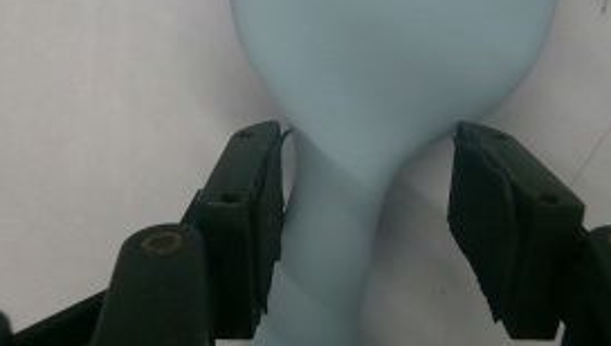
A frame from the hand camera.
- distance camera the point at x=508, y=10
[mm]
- 83 mm
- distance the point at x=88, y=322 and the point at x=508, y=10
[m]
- 0.082 m
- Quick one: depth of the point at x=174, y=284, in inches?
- 2.5 in
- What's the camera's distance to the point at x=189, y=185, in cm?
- 13.9 cm
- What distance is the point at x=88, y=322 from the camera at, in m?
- 0.066 m
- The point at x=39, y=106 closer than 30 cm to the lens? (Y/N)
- Y
